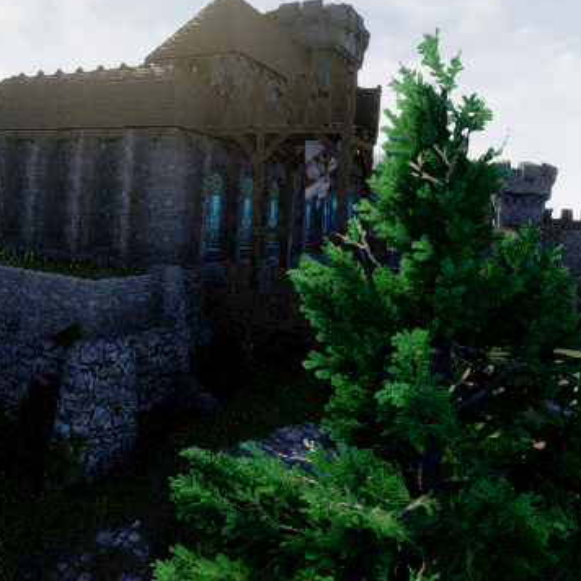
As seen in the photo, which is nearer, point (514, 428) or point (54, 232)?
point (514, 428)

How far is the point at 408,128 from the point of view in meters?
4.20

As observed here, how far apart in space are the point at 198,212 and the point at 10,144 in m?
10.9

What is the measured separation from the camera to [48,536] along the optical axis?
15008 millimetres

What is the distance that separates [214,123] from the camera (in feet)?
76.4

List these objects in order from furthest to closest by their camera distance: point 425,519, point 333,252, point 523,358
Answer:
point 333,252
point 523,358
point 425,519

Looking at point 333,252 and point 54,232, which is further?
point 54,232

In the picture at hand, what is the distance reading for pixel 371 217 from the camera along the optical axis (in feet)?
14.8

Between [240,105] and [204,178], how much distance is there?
3.61 meters

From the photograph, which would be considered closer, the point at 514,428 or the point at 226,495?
the point at 514,428

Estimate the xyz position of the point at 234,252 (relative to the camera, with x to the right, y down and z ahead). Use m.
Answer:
(-2.85, -2.06, 25.87)

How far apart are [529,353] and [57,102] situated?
2609 cm

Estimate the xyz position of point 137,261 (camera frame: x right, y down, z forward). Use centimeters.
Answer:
(-664, -137, 2246)

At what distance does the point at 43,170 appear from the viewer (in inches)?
953

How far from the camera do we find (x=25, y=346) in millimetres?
18863

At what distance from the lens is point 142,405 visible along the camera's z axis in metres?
18.9

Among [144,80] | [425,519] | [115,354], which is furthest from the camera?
[144,80]

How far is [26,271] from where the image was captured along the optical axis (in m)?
18.9

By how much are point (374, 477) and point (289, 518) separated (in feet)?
3.08

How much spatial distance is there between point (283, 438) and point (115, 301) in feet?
24.2

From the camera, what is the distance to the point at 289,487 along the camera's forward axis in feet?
10.8

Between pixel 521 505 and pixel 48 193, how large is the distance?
2538 cm

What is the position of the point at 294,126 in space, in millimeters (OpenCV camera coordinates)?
(131, -6780, 20572)
